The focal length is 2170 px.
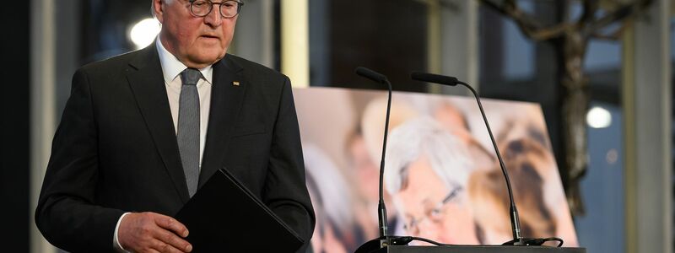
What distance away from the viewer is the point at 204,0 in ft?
15.5

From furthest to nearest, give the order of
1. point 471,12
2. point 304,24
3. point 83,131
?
point 471,12
point 304,24
point 83,131

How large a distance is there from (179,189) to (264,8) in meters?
7.44

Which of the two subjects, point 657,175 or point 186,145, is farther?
point 657,175

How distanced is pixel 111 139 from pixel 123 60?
1.09ft

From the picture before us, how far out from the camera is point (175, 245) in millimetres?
4250

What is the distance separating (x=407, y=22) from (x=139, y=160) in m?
10.0

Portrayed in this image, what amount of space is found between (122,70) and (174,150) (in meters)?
0.30

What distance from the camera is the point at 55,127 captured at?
1028 centimetres

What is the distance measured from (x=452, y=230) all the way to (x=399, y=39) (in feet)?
18.8

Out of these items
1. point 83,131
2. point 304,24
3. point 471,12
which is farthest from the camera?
point 471,12

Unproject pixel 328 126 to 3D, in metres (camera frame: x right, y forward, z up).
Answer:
(-0.03, 8.50, 0.00)

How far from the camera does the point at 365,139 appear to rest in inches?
346

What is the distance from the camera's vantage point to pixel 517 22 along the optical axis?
1484cm

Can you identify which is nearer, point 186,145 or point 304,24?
point 186,145

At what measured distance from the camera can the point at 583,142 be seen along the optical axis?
50.5ft

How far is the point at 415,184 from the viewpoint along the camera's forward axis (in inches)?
344

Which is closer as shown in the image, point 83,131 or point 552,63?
point 83,131

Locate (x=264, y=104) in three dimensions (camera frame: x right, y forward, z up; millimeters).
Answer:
(-166, 4922, 49)

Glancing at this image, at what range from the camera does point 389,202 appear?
8.52m

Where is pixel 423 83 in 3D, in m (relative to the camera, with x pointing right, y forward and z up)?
(0.58, 14.70, 0.29)

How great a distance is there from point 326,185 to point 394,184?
1.28ft

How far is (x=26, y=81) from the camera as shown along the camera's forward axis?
32.7ft
